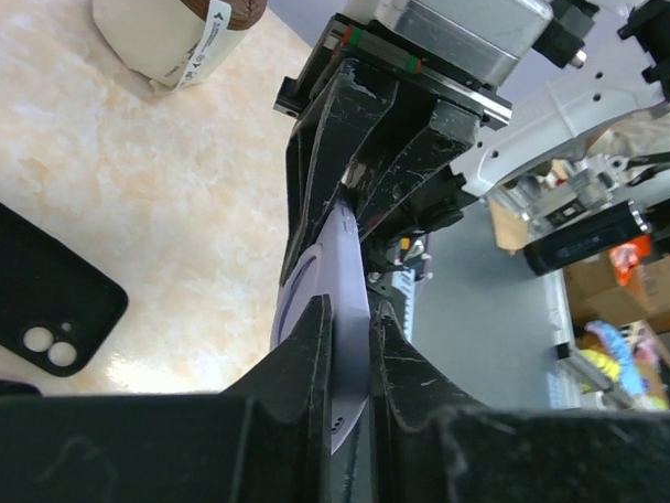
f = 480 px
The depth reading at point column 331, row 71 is 0.182 m.
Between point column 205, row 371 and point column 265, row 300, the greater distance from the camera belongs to point column 265, row 300.
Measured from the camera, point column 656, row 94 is 0.399 m away.
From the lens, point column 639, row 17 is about 0.393 m away.
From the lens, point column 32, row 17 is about 0.410 m away.
